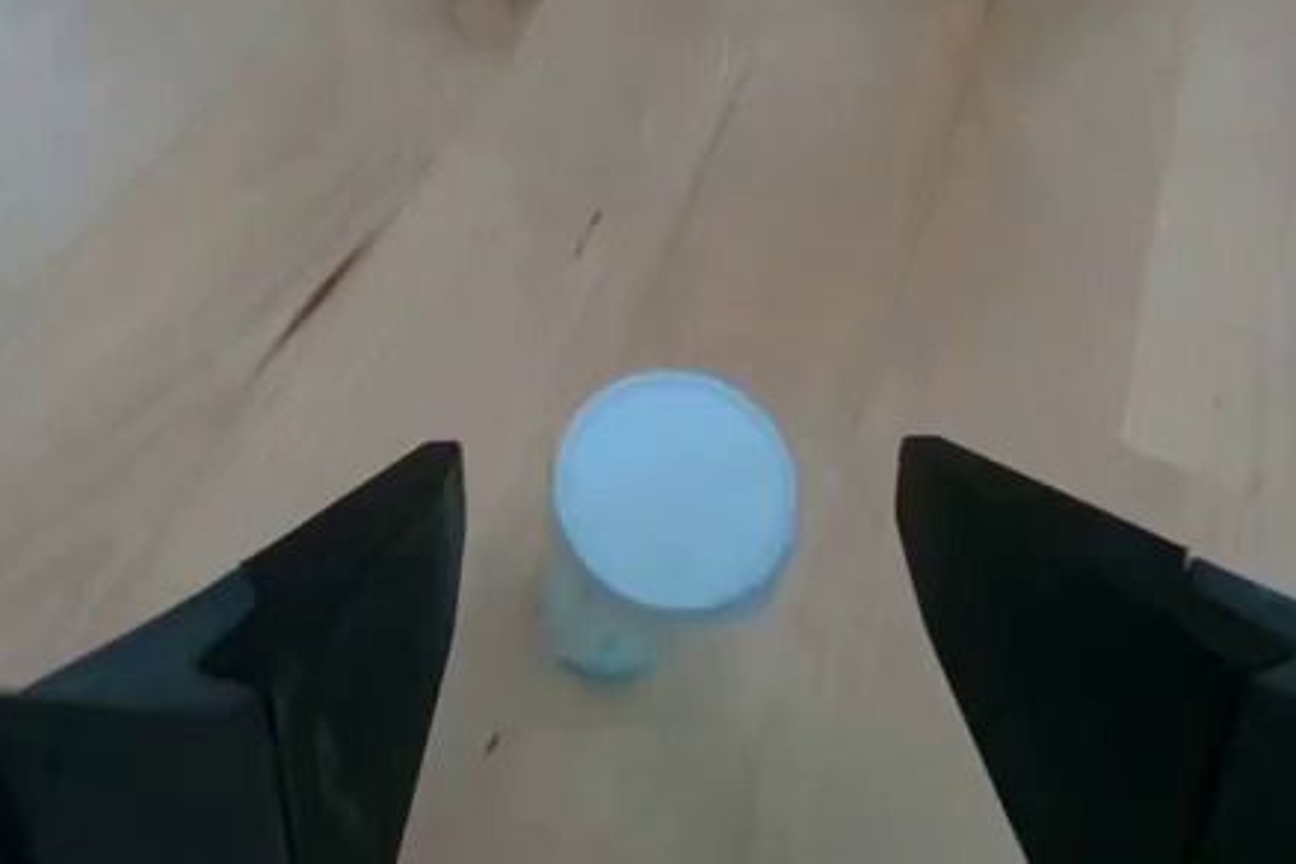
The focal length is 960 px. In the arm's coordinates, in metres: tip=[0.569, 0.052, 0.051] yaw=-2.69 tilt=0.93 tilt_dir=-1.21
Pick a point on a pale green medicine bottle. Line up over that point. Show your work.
Pale green medicine bottle: at (673, 510)
Spot straight below the gripper: (697, 487)
Error right in the picture ~ -0.004 m
Error up in the picture ~ -0.006 m
Picture right, in the arm's axes = (cos(yaw), sin(yaw)) = (cos(-2.69), sin(-2.69)) = (-0.900, -0.436)
Picture up, in the arm's axes = (-sin(yaw), cos(yaw)) = (0.436, -0.900)
Move = error right * picture right + error up * picture up = -0.004 * (-0.900, -0.436) + (-0.006) * (0.436, -0.900) = (0.001, 0.007) m
New position = tip + move = (0.569, 0.052) + (0.001, 0.007) = (0.570, 0.059) m
Distance to move = sqrt(0.001**2 + 0.007**2) = 0.007 m
Already lined up (within 0.02 m)? 0.007 < 0.02, so yes
